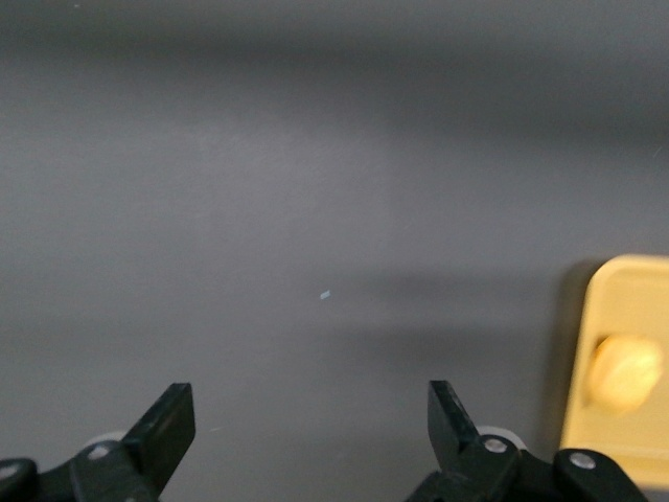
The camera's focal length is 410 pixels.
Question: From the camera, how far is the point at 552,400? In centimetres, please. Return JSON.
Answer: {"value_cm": 48.6}

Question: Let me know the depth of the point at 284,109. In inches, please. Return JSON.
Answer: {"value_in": 17.6}

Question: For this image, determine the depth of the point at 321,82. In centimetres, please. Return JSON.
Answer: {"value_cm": 44.2}

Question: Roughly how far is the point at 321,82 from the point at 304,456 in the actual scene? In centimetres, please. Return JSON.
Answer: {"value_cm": 44.6}

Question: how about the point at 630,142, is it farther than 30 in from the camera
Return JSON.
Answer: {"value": false}

